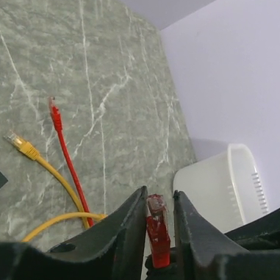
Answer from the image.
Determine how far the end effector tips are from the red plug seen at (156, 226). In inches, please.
The gap is 0.8in.
